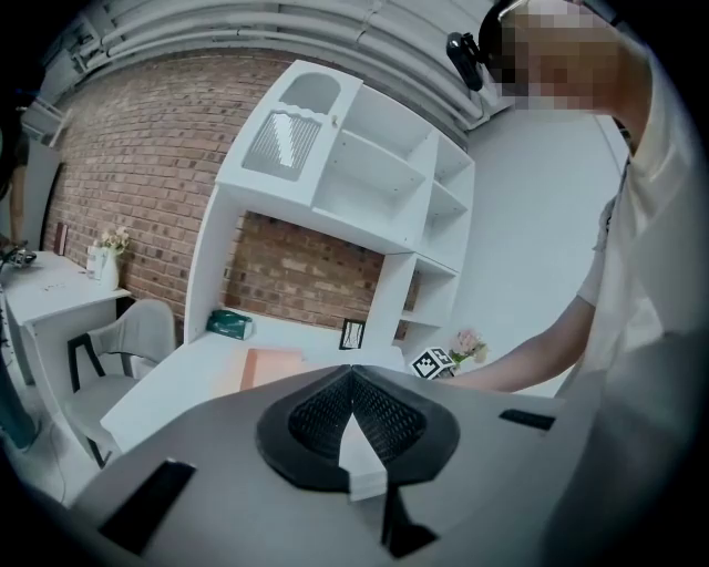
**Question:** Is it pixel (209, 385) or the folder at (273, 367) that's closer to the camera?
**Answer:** pixel (209, 385)

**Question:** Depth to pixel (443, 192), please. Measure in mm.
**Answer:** 639

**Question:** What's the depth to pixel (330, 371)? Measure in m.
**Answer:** 0.097

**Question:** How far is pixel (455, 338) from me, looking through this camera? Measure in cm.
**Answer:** 47.9

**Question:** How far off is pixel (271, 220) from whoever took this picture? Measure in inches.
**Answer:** 27.9

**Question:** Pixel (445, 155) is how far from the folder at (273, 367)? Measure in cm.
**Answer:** 125.7

